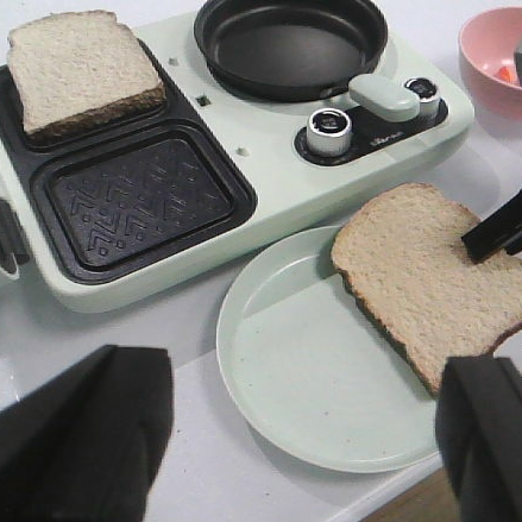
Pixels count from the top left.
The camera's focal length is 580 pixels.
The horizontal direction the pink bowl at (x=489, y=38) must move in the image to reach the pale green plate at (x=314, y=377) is left.
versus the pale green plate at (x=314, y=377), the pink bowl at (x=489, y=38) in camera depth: farther
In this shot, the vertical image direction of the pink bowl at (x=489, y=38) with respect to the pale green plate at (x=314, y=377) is up.
